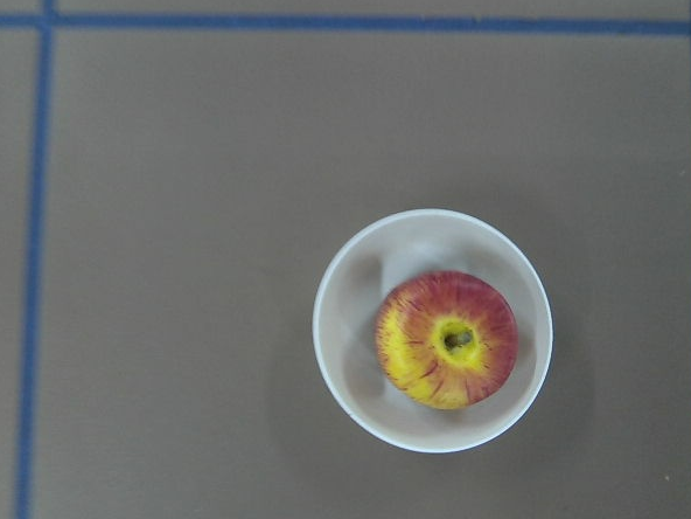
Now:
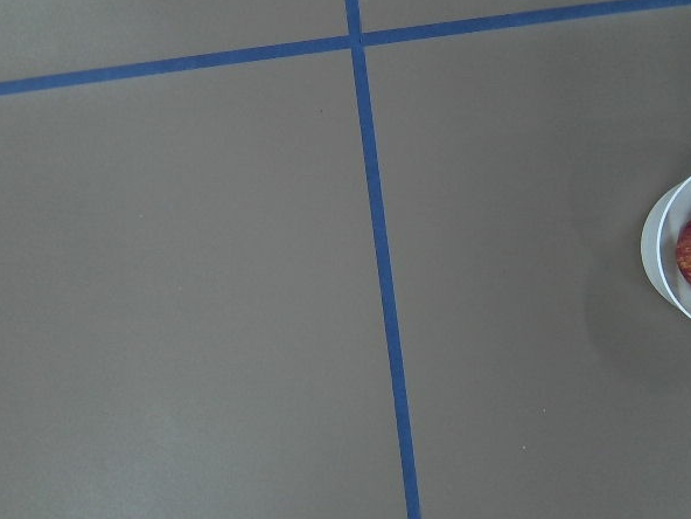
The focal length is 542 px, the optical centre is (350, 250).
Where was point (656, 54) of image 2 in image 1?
[391, 56]
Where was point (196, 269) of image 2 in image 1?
out of view
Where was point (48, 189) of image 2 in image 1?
out of view
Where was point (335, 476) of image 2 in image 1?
out of view
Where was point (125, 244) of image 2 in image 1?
out of view
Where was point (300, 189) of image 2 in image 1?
out of view
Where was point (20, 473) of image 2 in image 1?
out of view
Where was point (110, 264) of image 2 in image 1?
out of view
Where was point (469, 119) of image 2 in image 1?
[119, 103]
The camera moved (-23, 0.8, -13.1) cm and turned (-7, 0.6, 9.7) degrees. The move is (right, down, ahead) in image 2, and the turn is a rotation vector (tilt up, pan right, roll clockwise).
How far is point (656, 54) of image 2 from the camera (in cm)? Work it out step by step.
Match in image 1: (391, 56)
Lens distortion: small
Without the rotation = (391, 56) rotated by (7, -0.6, -9.7) degrees = (347, -26)
Parallax in x = 347 - 656 = -309 px
Pixels from centre = 347 - 350 = -3 px
Depth = (focal length * move right - pixels from centre * move ahead) / parallax = (542 * (-23) - (-3) * (-13.1)) / (-309) = (-12466 - 39.3) / (-309) = -12505.3 / (-309) = 40.5 cm
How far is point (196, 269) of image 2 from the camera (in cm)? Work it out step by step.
Match in image 1: out of view, so can't triangulate
Depth by eye: about 41.6 cm
